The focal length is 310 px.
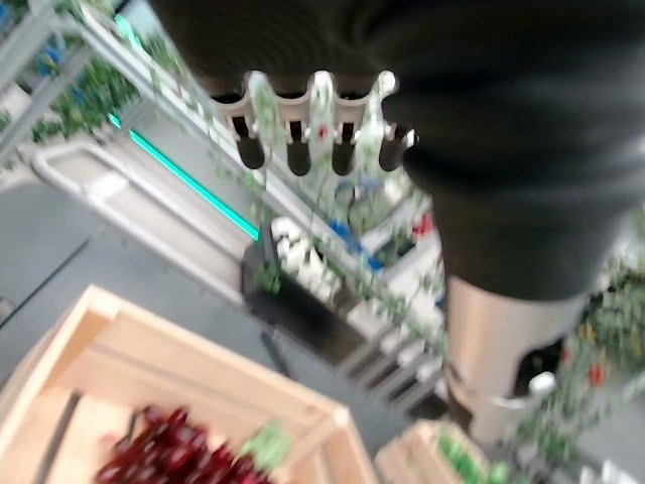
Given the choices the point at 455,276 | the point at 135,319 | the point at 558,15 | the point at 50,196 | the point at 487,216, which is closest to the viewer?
the point at 558,15

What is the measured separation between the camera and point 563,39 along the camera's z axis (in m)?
0.064

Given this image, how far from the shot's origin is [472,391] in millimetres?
187

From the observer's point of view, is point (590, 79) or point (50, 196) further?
point (50, 196)

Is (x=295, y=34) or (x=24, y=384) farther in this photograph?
(x=24, y=384)

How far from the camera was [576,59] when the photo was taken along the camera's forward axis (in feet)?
0.219

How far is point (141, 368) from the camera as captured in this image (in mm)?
378

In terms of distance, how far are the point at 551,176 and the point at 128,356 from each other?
0.425 m

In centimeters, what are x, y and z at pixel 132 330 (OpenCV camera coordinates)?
(-21.6, 7.7, 34.7)

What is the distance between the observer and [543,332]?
0.136 meters

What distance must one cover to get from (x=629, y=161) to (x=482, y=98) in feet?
0.148

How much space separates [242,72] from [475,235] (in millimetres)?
85

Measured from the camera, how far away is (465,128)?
81mm

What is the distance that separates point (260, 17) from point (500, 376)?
0.607ft

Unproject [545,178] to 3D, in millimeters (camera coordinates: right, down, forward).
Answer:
(58, -22, 85)

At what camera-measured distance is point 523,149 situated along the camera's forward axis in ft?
0.264

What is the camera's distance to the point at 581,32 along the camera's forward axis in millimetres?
63

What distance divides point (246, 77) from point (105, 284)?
60.4 cm

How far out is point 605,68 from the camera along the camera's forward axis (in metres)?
0.067

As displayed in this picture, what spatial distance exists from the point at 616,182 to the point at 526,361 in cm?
10.5

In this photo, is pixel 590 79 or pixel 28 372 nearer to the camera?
pixel 590 79

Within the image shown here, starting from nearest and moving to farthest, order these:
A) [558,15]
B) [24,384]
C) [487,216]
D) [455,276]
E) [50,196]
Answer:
[558,15]
[487,216]
[455,276]
[24,384]
[50,196]

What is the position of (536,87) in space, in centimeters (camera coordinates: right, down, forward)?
(4.6, -3.8, 7.0)
